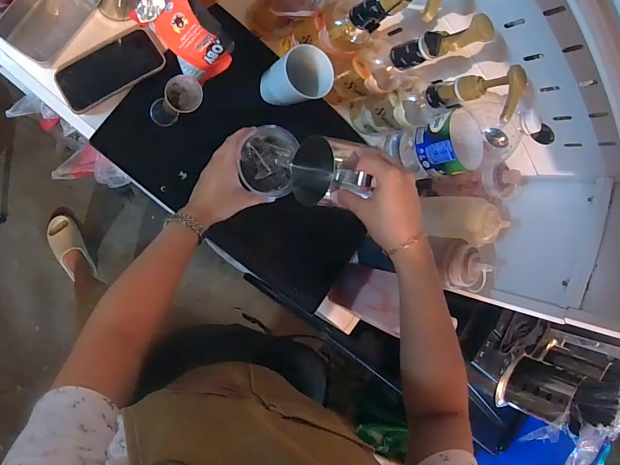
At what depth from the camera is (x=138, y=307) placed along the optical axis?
349 mm

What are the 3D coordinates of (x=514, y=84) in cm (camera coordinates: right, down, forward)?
(24.0, -15.0, 36.7)

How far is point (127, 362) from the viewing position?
0.315 metres

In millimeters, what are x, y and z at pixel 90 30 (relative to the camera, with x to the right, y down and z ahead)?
(-297, -287, 426)

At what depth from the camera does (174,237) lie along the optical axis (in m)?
0.417

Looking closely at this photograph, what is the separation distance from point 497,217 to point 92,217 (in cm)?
111.1

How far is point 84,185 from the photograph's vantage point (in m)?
1.088

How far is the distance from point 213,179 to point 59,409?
1.084 ft

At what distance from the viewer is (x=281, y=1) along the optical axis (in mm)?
452

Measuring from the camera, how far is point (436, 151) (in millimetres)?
539

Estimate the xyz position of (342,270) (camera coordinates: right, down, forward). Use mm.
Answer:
(58, 65, 678)

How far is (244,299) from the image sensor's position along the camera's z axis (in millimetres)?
1376

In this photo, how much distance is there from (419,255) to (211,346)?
0.285 meters

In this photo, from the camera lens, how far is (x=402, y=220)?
36.0 cm

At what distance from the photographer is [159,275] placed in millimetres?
386
